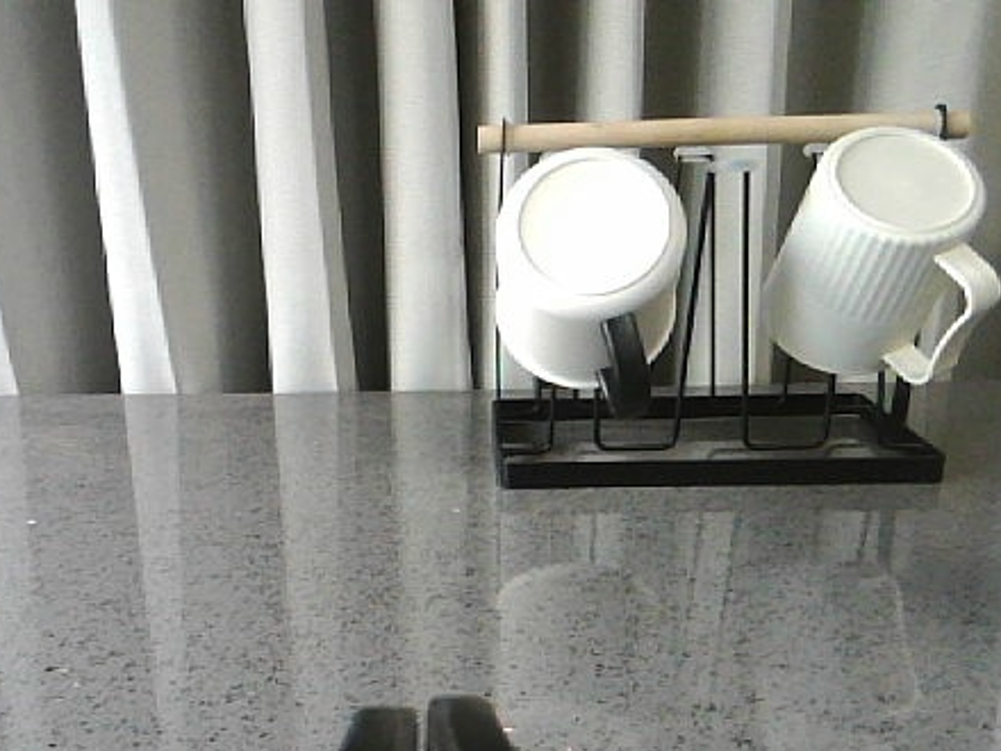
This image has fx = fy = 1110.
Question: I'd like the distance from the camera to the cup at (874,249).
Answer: 51 cm.

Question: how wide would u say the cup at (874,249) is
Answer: 10 cm.

